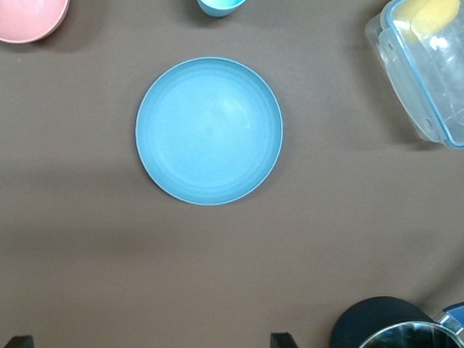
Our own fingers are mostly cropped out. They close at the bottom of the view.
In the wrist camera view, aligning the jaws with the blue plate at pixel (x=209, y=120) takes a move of 2.2 inches right and 4.5 inches up.
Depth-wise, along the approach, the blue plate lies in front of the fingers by 16.0 inches.
